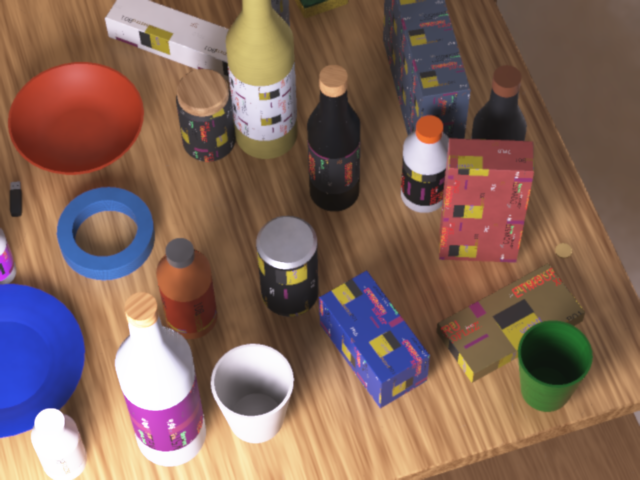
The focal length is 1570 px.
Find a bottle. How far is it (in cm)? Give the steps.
Location: (58, 445)
Endpoints: (37, 453), (79, 435)
Size in the image = √((79 − 37)² + (453 − 435)²) = 46 px
Physical size ≈ 4.7 cm
Distance from the camera = focal length × physical size ÷ size in the image = 1570 × 4.7 ÷ 46 = 160.4 cm
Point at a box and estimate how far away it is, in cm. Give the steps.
Location: (169, 34)
Endpoints: (164, 56), (180, 12)
Size in the image = √((180 − 164)² + (56 − 12)²) = 47 px
Physical size ≈ 5.8 cm
Distance from the camera = focal length × physical size ÷ size in the image = 1570 × 5.8 ÷ 47 = 193.7 cm
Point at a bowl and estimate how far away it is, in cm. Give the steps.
Location: (75, 118)
Endpoints: (8, 118), (143, 118)
Size in the image = 143 − 8 = 135 px
Physical size ≈ 16.2 cm
Distance from the camera = focal length × physical size ÷ size in the image = 1570 × 16.2 ÷ 135 = 188.4 cm
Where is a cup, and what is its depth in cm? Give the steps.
Location: (552, 364)
Endpoints: (555, 320), (555, 410)
Size in the image = 410 − 320 = 90 px
Physical size ≈ 10.3 cm
Distance from the camera = focal length × physical size ÷ size in the image = 1570 × 10.3 ÷ 90 = 179.7 cm
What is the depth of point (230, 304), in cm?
180.3
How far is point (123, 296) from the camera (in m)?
1.810
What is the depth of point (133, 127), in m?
1.901
